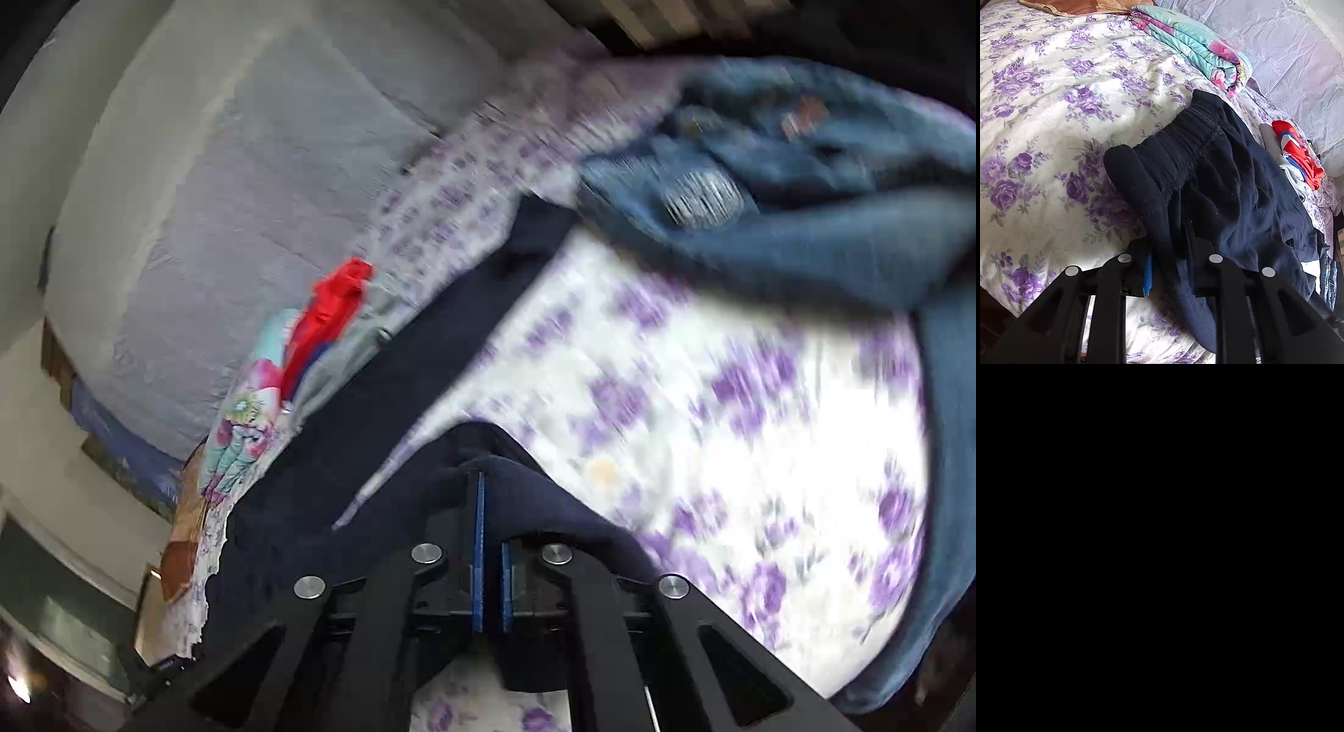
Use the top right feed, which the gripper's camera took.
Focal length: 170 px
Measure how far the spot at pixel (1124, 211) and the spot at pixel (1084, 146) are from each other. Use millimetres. 58 millimetres
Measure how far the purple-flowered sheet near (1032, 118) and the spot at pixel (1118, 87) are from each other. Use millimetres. 112 millimetres
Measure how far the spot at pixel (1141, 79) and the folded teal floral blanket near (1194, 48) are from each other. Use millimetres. 295 millimetres
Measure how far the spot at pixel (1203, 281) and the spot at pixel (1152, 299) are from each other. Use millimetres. 55 millimetres
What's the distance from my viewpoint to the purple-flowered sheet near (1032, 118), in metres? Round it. 0.10 metres
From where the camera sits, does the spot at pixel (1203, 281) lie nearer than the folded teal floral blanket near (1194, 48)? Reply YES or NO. YES
